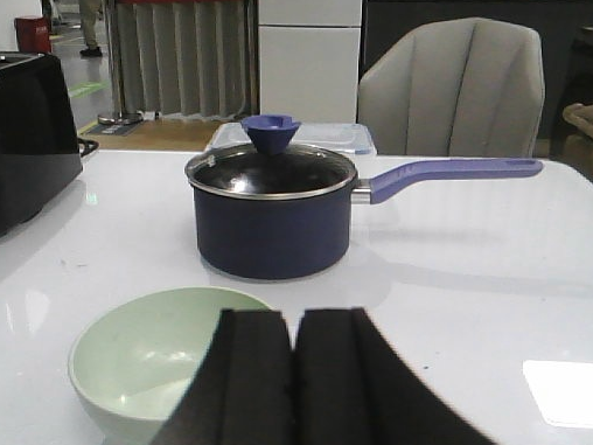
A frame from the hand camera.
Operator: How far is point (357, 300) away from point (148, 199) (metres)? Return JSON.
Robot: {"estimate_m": 0.345}
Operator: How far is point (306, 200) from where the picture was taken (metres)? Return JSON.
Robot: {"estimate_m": 0.516}
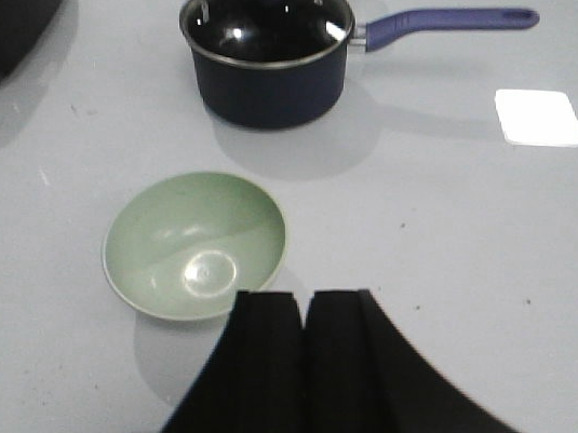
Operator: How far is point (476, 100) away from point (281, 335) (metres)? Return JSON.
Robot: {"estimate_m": 0.541}
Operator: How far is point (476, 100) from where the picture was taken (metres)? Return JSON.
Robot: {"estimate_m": 0.577}
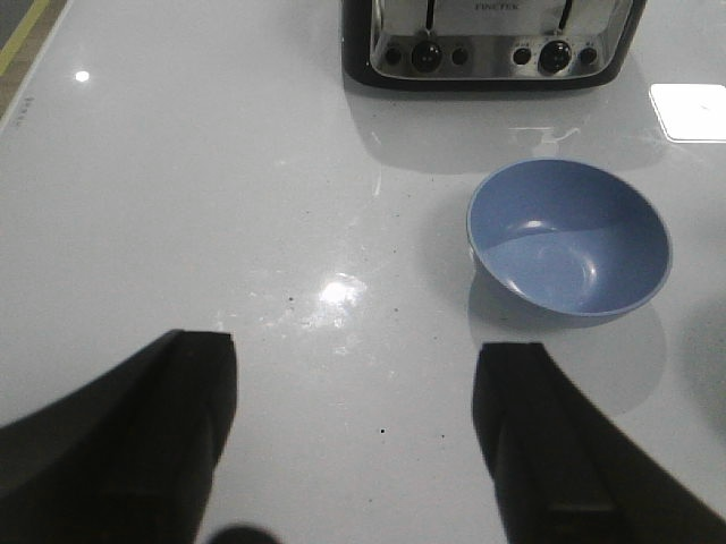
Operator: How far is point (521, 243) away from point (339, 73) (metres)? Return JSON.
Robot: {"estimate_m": 0.263}
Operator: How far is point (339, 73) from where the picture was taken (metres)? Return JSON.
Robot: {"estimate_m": 0.566}
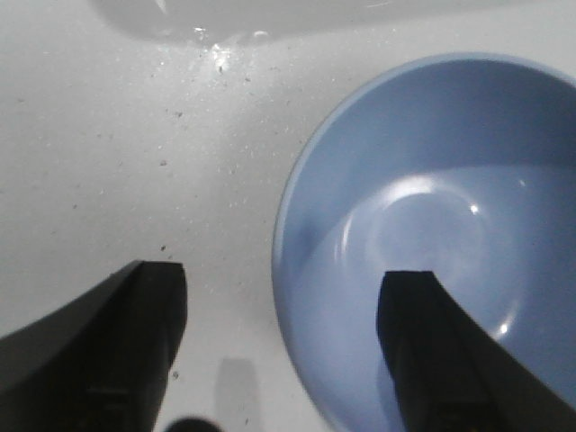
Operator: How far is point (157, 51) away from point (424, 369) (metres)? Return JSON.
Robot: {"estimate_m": 0.181}
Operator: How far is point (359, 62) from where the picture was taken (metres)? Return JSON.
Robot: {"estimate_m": 0.208}
